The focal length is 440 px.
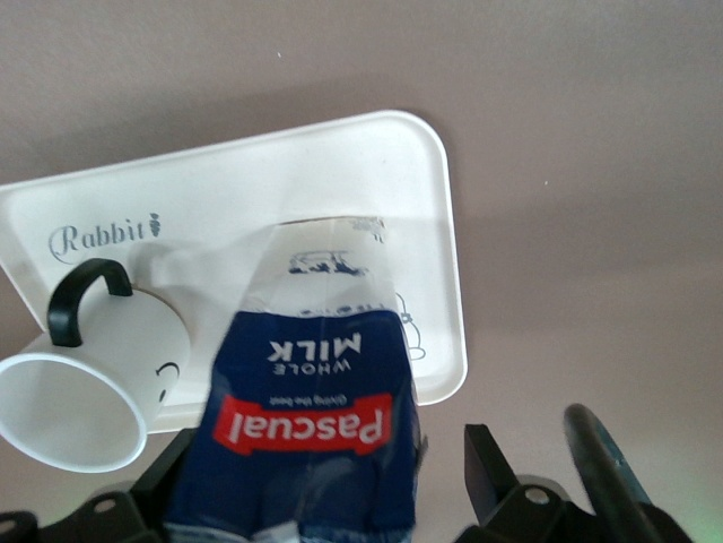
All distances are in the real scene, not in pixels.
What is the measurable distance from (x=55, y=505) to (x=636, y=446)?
0.561 metres

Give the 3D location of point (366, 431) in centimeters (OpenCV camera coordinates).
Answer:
(0.1, 3.9, 10.8)

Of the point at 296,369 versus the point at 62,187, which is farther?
the point at 62,187

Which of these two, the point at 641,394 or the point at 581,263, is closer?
the point at 581,263

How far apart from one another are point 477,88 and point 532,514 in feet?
0.712

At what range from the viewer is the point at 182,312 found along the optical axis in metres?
0.317

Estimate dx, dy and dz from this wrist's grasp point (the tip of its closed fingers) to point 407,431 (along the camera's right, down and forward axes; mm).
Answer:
(22, -20, -54)

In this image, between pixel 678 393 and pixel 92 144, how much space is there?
0.457m

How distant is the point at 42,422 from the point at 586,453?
31.5 centimetres

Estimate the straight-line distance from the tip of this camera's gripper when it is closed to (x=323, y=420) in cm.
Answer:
5.7

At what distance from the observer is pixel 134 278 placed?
1.000 ft

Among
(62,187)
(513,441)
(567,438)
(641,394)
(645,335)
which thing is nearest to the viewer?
(567,438)

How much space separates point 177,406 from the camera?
1.188ft

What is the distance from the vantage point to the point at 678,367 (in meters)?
0.330

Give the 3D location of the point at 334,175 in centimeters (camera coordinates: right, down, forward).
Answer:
(-1.8, -5.9, 26.5)

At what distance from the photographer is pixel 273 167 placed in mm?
264

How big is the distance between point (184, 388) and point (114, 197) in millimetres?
160

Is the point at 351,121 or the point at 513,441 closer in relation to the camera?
the point at 351,121

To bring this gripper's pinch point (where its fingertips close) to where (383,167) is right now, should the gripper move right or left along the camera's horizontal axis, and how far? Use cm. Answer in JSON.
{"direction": "right", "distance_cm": 2.2}

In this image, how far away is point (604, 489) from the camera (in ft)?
0.311

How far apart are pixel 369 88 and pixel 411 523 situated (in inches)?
8.70

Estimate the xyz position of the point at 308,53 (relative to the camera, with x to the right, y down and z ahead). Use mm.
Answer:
(-30, -121, 239)

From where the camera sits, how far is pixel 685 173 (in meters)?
0.261

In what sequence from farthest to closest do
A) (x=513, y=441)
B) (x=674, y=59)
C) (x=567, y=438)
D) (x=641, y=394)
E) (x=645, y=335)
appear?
1. (x=513, y=441)
2. (x=641, y=394)
3. (x=645, y=335)
4. (x=674, y=59)
5. (x=567, y=438)

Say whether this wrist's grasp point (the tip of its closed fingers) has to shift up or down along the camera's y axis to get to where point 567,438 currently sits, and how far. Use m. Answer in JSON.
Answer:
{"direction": "up", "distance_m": 0.017}

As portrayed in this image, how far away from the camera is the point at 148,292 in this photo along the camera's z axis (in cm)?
30.9

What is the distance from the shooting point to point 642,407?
0.350 meters
